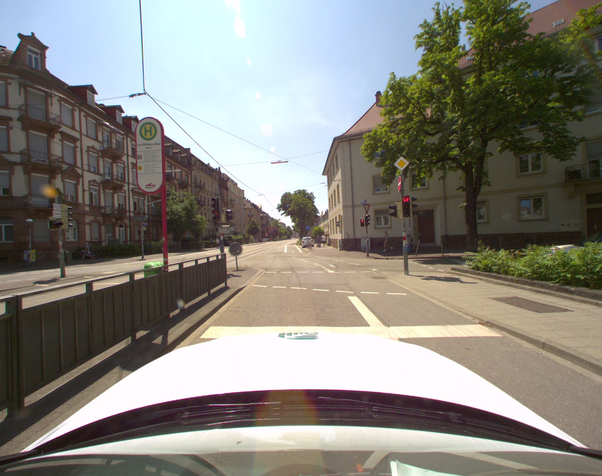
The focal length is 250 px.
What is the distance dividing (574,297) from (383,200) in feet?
57.2

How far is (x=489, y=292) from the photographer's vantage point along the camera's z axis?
640cm

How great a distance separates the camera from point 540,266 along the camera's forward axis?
6637 millimetres

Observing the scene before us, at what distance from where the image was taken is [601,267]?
5570mm

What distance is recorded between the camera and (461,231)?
64.1 feet

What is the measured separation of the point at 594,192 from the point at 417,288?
55.2 ft

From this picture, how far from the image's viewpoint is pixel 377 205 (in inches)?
878

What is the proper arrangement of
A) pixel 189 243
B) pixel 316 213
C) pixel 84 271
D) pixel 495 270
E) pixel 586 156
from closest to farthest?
pixel 495 270 → pixel 84 271 → pixel 586 156 → pixel 189 243 → pixel 316 213

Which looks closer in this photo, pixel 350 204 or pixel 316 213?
pixel 350 204

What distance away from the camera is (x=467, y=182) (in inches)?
630

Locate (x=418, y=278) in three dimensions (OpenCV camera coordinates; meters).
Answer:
(4.08, 1.39, 8.90)

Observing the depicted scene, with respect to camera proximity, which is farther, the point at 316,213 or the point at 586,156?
the point at 316,213

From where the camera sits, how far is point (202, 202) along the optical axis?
175ft

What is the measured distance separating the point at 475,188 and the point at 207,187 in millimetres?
55784

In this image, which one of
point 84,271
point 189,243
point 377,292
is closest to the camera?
point 377,292

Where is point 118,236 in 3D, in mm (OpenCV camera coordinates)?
(-22168, -147, 29839)

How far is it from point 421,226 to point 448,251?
16.5 ft

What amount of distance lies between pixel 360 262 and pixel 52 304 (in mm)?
13270

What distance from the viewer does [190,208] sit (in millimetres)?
36782

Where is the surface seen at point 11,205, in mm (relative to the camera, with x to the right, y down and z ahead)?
(-23751, -2654, 19921)

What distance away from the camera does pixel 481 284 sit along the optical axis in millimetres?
7413

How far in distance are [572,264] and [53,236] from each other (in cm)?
3245

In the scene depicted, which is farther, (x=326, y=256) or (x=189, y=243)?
(x=189, y=243)
